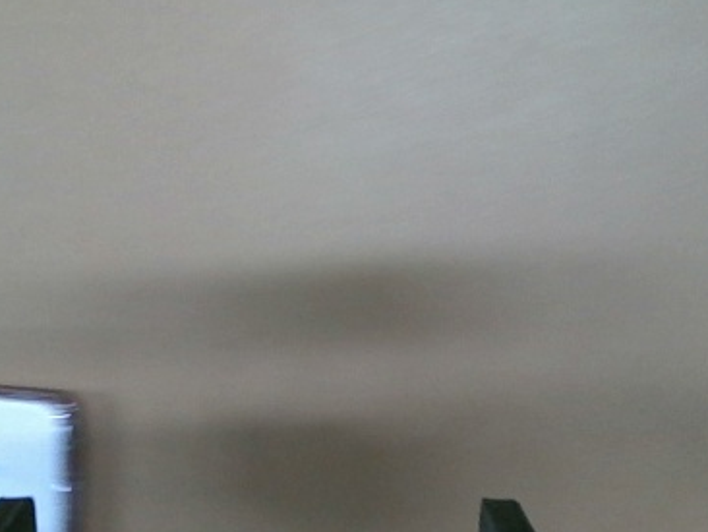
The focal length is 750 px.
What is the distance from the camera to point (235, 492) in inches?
11.53

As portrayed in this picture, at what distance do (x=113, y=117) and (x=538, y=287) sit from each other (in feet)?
0.559

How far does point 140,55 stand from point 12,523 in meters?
0.187

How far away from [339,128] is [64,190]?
10.8 cm

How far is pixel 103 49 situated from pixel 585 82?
0.177m

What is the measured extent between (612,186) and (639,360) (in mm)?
64

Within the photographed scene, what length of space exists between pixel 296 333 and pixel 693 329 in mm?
143

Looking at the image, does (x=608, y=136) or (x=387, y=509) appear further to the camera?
(x=387, y=509)

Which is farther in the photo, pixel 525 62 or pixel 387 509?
pixel 387 509

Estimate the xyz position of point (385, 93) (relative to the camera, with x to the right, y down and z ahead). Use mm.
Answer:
(11, -63, 271)

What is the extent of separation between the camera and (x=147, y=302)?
28.5 centimetres

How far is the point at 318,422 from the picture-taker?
288mm

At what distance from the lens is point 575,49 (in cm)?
26.6

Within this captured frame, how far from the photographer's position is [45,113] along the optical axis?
277mm

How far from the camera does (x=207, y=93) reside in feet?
0.898

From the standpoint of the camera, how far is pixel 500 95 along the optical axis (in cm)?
26.9

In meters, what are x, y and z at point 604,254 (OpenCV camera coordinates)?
(0.089, -0.004, 0.275)

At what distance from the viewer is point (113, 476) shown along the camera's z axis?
295 millimetres

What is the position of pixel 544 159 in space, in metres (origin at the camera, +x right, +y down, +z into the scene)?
(0.068, -0.038, 0.272)

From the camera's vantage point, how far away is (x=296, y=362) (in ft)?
0.936

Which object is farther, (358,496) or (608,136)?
(358,496)
